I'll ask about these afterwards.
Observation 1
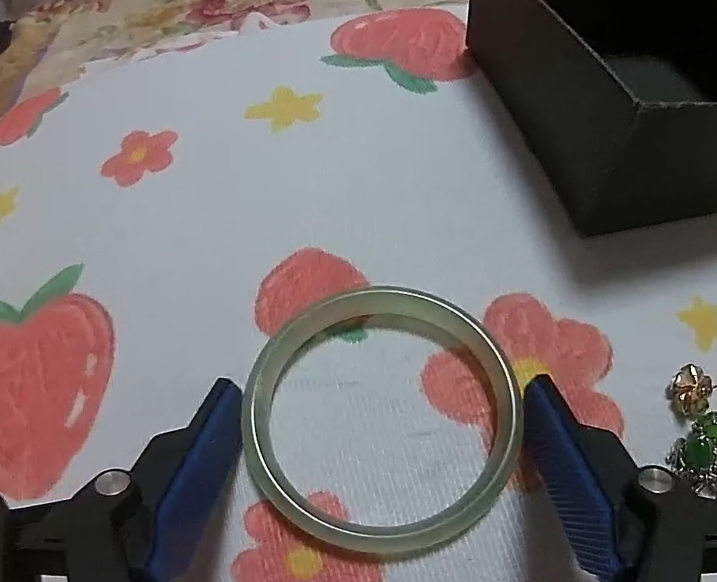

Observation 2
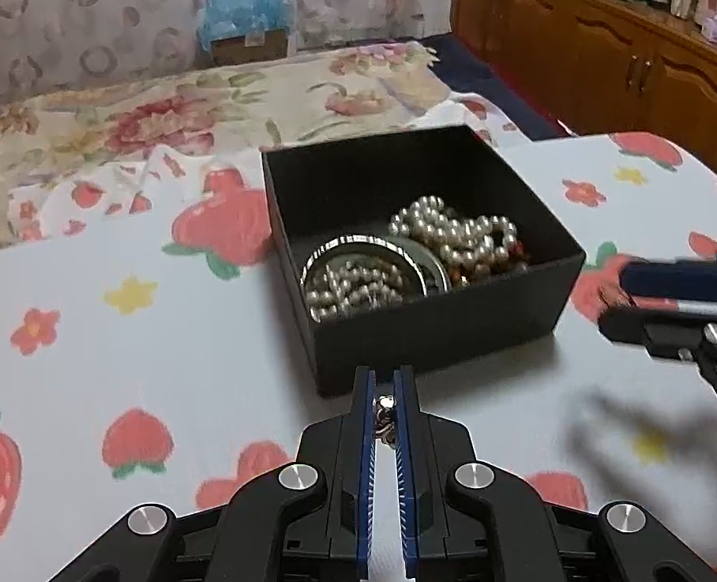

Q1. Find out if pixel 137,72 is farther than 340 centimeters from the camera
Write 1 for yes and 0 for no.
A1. 0

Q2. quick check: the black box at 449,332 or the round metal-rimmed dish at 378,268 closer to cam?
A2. The black box.

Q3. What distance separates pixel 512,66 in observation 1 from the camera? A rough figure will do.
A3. 17 centimeters.

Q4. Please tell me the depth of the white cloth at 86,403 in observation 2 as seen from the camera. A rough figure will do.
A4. 21 centimeters.

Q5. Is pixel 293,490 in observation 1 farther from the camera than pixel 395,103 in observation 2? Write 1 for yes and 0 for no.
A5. 0

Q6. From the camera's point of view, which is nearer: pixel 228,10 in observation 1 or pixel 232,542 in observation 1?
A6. Pixel 232,542 in observation 1.

